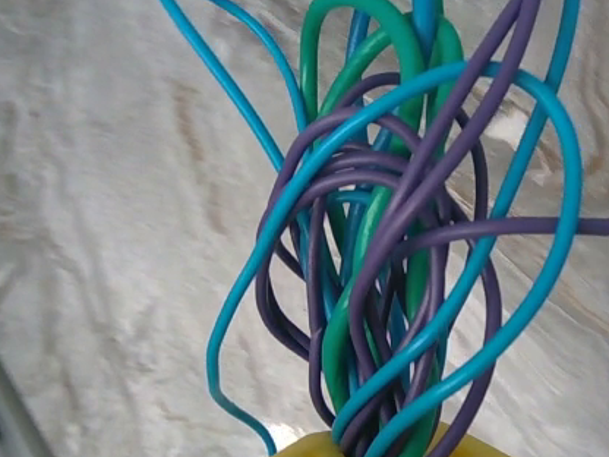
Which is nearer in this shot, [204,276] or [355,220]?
[355,220]

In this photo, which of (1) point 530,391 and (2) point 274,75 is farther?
(2) point 274,75

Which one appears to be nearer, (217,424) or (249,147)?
(217,424)

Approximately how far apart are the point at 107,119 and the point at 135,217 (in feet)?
0.289

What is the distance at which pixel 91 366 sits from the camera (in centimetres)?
34.9

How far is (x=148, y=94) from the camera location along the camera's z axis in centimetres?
39.7

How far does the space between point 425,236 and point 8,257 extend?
420mm

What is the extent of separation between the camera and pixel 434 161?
69 mm

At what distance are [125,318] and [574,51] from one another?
0.917 ft

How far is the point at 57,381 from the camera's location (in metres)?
0.362

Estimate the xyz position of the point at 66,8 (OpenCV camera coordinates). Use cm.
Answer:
(-19.0, -17.8, 48.8)

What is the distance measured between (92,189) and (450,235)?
365mm

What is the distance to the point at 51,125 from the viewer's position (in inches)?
17.63

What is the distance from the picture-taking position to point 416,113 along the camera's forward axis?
0.077 m

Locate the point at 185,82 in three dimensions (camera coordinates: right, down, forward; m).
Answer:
(-0.076, -0.094, 0.381)

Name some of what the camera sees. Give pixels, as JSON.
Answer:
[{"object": "cables", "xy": [397, 245]}]

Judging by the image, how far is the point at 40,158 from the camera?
1.453ft

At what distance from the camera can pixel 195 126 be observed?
0.363 m
